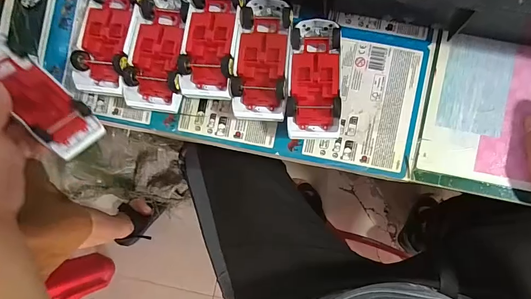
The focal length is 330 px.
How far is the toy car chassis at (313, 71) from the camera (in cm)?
34.0
